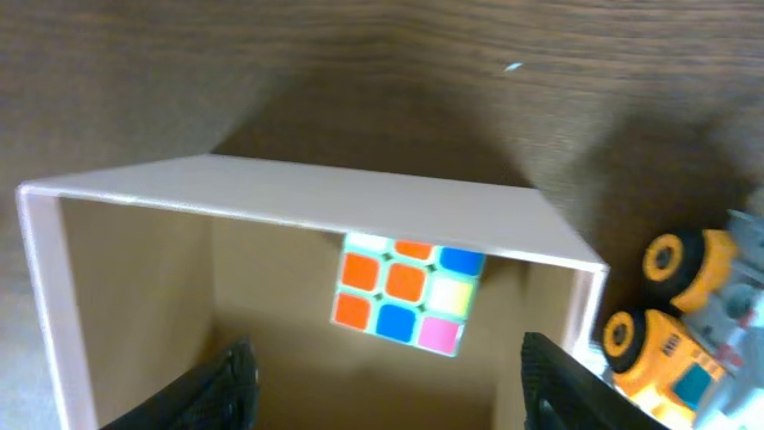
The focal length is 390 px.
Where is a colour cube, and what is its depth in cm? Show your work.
Location: (407, 281)
Endpoints: (339, 273), (470, 306)
Apparent span = √((470 − 339)² + (306 − 273)²) = 135 px
Real span ≈ 6.0 cm
Depth = focal length × real span / apparent span = 390 × 6.0 / 135 = 17.3 cm
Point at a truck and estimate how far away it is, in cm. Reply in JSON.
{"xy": [685, 356], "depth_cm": 15.4}
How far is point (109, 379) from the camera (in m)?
0.17
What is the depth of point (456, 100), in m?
0.19
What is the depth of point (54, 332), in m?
0.15
